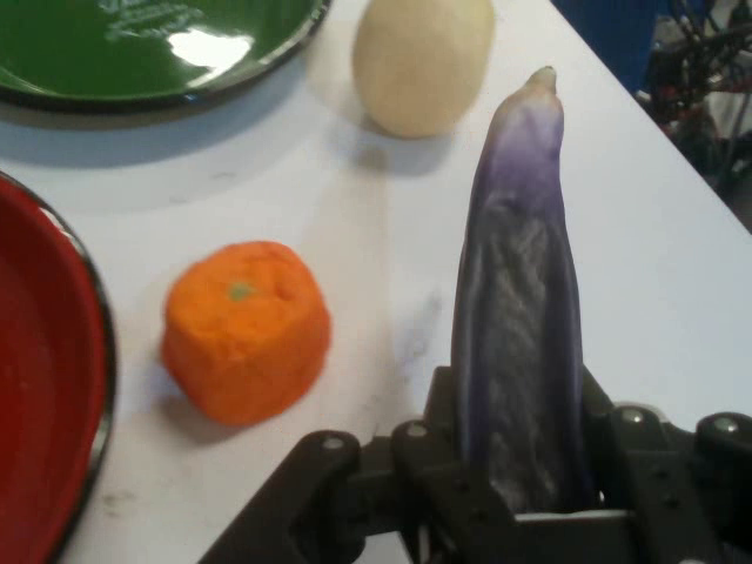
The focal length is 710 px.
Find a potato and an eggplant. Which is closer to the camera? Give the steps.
Potato: at (422, 59), depth: about 31.8 cm
Eggplant: at (517, 342), depth: about 16.5 cm
Compare the depths: 16.5 < 31.8
Closer: eggplant
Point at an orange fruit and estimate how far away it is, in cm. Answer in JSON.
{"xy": [247, 329], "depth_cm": 24.3}
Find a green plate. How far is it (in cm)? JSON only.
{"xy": [154, 59], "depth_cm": 37.5}
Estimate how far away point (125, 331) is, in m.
0.289
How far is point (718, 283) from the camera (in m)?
0.347
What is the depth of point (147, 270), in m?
0.306
